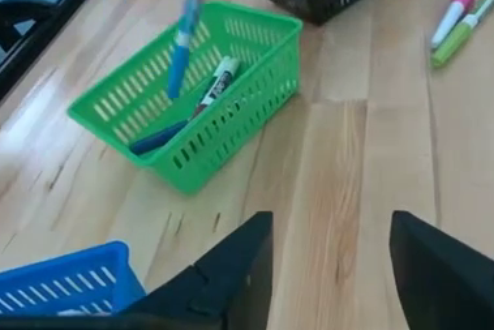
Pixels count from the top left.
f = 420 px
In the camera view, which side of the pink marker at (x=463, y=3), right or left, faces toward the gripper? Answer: left
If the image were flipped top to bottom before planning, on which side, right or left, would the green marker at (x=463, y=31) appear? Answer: right
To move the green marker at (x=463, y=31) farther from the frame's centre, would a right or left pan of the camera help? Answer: left
